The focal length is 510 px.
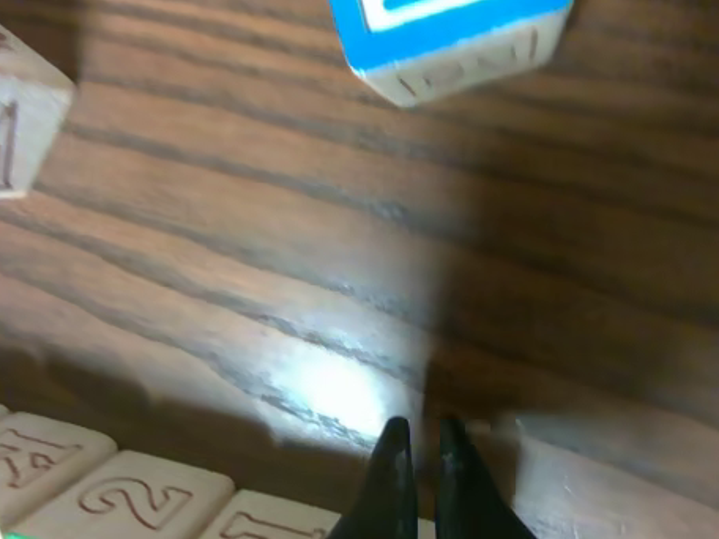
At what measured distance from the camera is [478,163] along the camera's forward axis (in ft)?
0.31

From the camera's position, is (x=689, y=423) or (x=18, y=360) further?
(x=18, y=360)

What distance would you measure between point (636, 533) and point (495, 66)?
9.3cm

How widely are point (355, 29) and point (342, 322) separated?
2.28 inches

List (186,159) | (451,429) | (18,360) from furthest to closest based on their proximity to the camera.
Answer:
(18,360) > (186,159) > (451,429)

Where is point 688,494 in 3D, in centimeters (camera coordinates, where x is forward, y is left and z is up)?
(9.2, -6.4, -4.4)

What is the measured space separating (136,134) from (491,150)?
7.4 cm

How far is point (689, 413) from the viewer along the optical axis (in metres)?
0.09

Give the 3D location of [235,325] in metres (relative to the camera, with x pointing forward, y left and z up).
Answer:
(0.114, 0.026, -0.012)

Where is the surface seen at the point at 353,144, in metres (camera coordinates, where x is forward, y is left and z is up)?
(0.100, 0.001, 0.024)

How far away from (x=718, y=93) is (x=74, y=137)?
0.419ft

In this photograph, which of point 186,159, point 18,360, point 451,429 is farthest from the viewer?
point 18,360

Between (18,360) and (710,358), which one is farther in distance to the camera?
(18,360)

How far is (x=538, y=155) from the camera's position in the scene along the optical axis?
0.09 m

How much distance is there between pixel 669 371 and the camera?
0.09 meters

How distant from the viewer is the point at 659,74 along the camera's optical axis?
0.273 feet

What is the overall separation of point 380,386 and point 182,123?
68 mm

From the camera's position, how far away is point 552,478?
0.10m

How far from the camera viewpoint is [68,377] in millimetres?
128

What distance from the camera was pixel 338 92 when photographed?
99 mm

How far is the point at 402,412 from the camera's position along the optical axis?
106 millimetres

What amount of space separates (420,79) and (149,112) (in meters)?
0.06

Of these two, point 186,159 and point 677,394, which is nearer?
point 677,394
